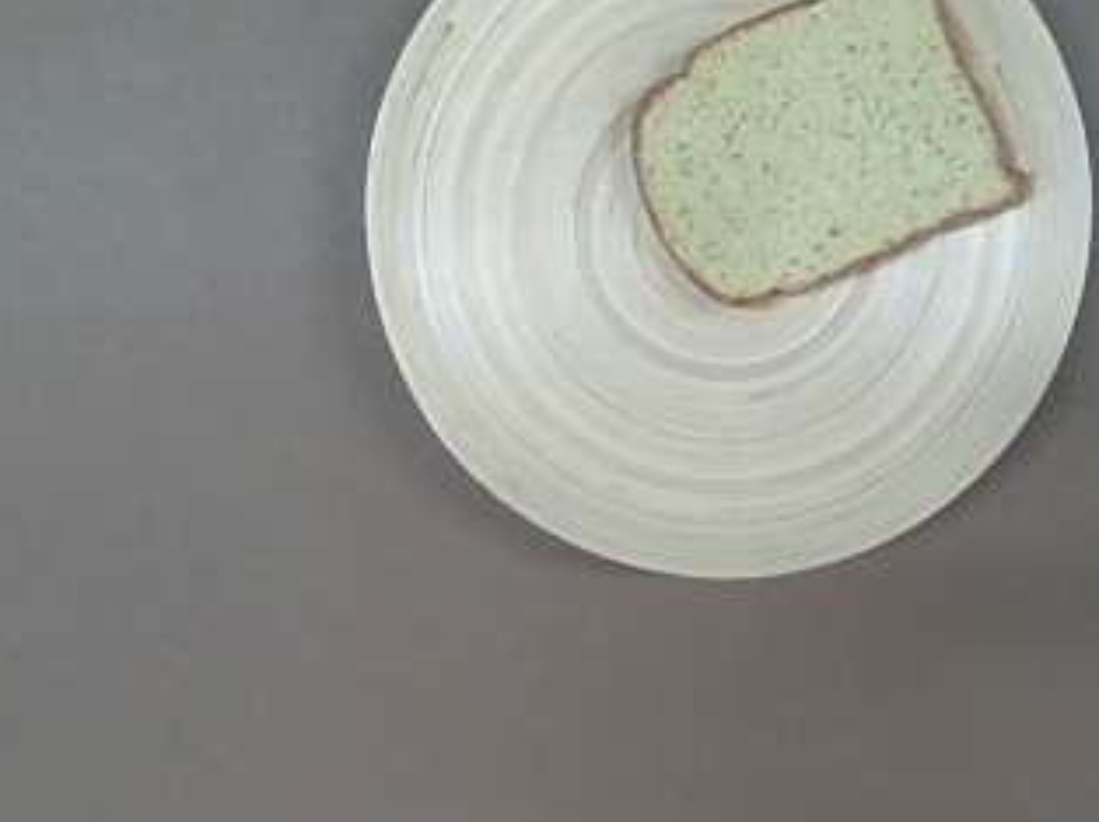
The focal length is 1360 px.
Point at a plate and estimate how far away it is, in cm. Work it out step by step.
Position in the image: (663, 424)
Endpoints: (369, 209), (1090, 209)
Size in the image = 1090 - 369 = 721 px
Real size ≈ 30.0 cm
Distance from the camera = focal length · real size / size in the image = 1360 · 30.0 / 721 = 56.6 cm
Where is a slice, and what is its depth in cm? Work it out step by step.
Position in the image: (827, 134)
Endpoints: (650, 209), (964, 64)
Size in the image = √((964 - 650)² + (209 - 64)²) = 346 px
Real size ≈ 14.0 cm
Distance from the camera = focal length · real size / size in the image = 1360 · 14.0 / 346 = 55.0 cm
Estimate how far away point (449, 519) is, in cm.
63.3
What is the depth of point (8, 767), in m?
0.657
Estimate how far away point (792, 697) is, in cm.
64.6
